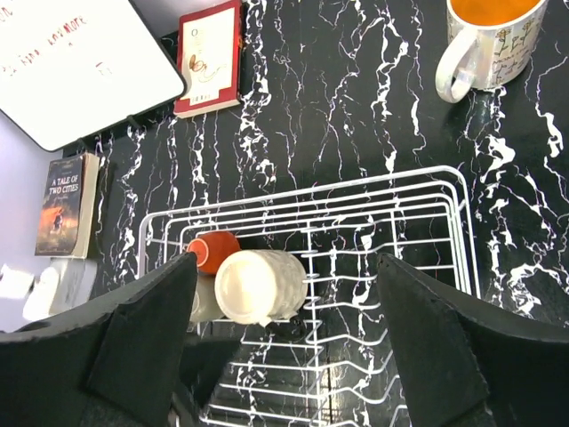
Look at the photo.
Which way the orange cup at (x=212, y=246) moves to reach the cream mug at (x=484, y=57), left or right in the image: right.
Sliding the orange cup at (x=212, y=246) over to the cream mug at (x=484, y=57) would move it in the image in this vertical direction: up.
